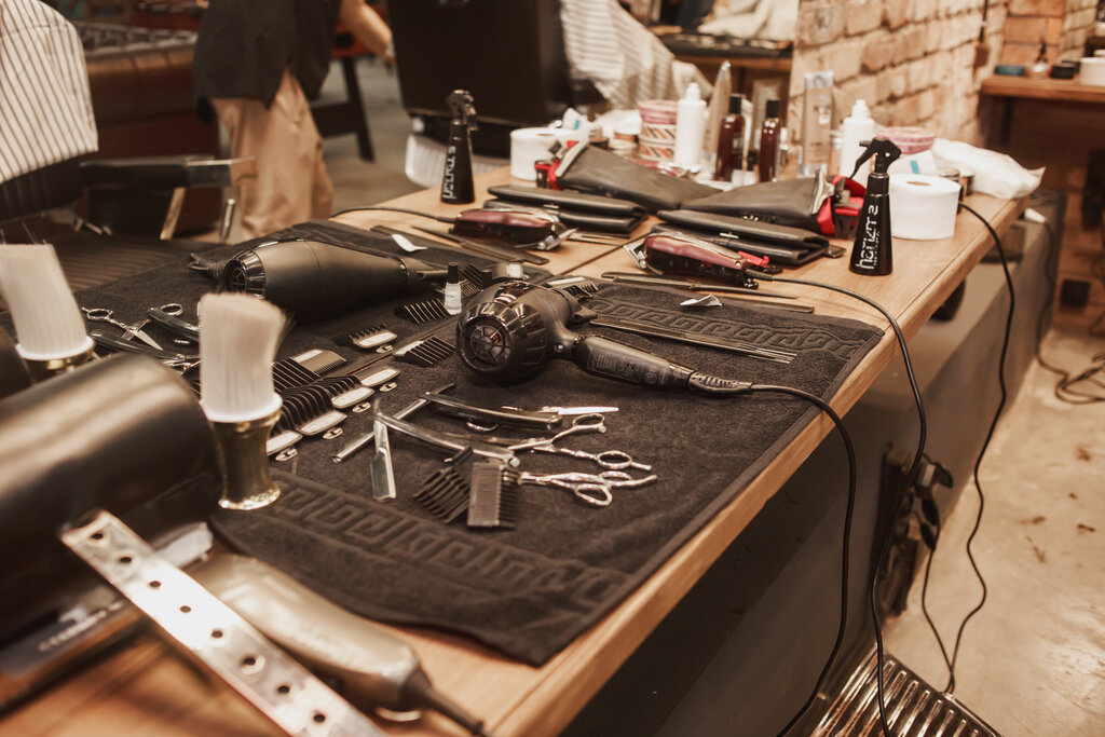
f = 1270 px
Ignore everything else; how wide is the hair dryer near (545,335)?
0.083m

depth from camera for the barber scissors near (588,485)
1.092m

How much length does the hair dryer near (545,335) have?
0.284m

Could you figure out which of the black leather pouch near (619,179) and the patterned black towel near (553,523) is farther away?
The black leather pouch

Along the viewing direction, how far away is the hair dryer near (545,335)?
1.238m

